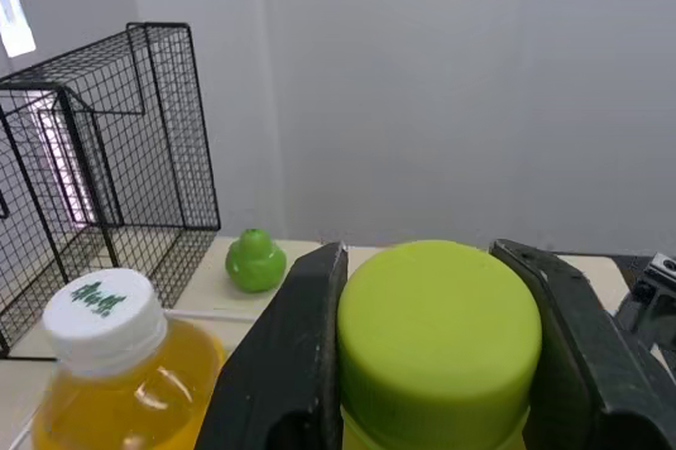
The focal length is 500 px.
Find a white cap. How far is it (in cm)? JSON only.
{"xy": [104, 321], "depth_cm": 14.1}
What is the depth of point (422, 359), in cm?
6.7
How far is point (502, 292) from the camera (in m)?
0.076
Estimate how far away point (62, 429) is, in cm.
14.6
